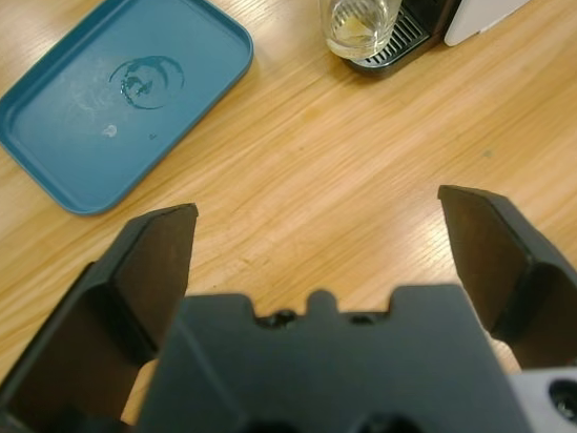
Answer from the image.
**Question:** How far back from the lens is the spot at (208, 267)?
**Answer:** It's 281 mm away.

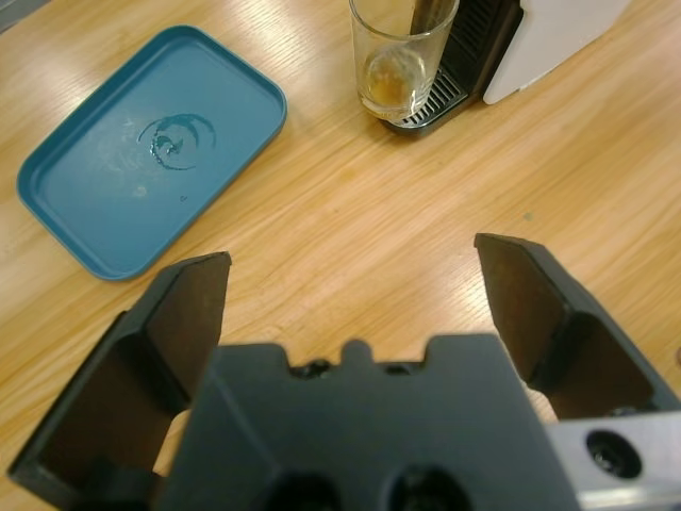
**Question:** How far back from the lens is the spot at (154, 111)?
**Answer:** It's 310 mm away.

